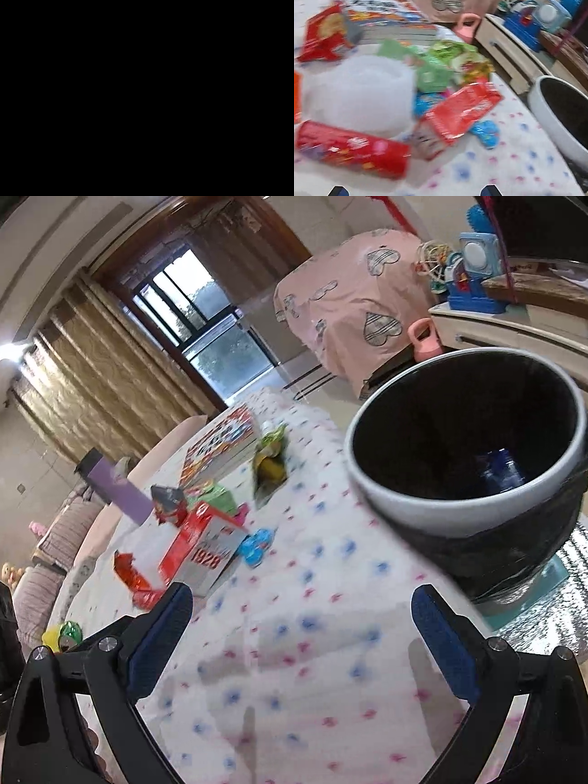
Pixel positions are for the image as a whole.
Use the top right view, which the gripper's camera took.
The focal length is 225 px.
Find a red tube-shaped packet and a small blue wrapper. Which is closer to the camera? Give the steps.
Red tube-shaped packet: pixel (351, 150), depth ≈ 16.1 cm
Small blue wrapper: pixel (485, 132), depth ≈ 24.1 cm
Depths: 16.1 < 24.1
Answer: red tube-shaped packet
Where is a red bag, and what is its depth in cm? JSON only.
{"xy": [323, 35], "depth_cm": 24.2}
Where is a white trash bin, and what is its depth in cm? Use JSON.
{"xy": [574, 124], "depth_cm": 38.0}
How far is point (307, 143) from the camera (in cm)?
15.7
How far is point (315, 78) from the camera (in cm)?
23.8
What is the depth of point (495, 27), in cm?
124.0
